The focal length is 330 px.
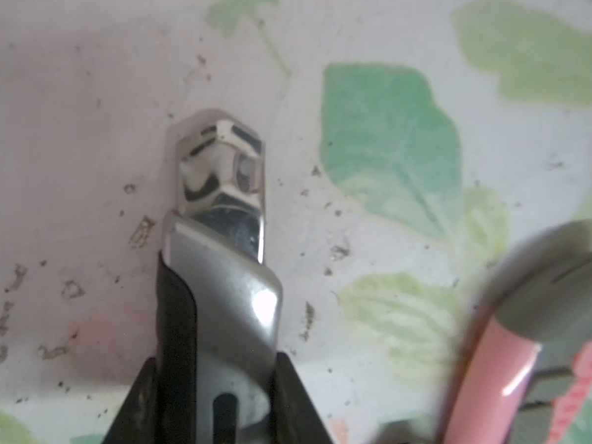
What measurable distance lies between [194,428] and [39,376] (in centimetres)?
4.9

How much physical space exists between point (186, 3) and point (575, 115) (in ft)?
0.316

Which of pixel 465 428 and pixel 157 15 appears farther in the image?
pixel 465 428

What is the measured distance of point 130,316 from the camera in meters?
0.083

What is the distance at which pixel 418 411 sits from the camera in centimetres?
12.4

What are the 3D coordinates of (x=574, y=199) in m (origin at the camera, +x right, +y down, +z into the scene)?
(0.071, -0.007, 0.107)

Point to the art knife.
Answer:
(222, 262)

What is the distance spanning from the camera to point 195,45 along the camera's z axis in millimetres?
65

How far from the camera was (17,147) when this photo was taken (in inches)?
2.38

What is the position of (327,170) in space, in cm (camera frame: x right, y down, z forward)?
(0.7, -1.2, 8.4)

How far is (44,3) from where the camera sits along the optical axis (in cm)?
5.3

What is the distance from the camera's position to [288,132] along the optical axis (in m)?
0.078

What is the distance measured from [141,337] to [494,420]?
0.331ft

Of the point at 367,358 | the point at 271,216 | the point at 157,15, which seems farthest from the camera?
the point at 367,358

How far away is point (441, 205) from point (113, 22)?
89mm

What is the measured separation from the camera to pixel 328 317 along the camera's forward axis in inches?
3.97

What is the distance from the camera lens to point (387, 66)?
0.079 m

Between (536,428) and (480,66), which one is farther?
(536,428)
